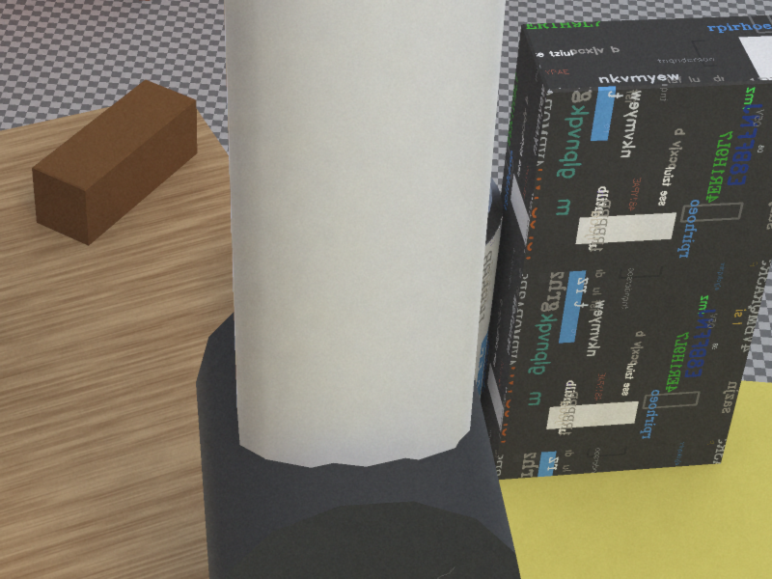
> From the viewpoint of this shot, is the box near (629, 243) under 100cm away? Return a boolean.
True
> From the viewpoint of this shot, is the block near (115, 161) under 200cm away? Return a boolean.
True
> From the viewpoint of this shot, is the point at (229, 343) under 20cm away? Return a boolean.
False
> From the viewpoint of this shot, is the point at (645, 444) under 100cm away? Return a boolean.
True
> From the viewpoint of this shot, is the point at (638, 190) under 24cm away? Return a boolean.
False
> From the viewpoint of this shot, is the point at (137, 140) under 140cm away? Return a boolean.
True
> i need the depth for the point at (498, 167)
222.3cm.
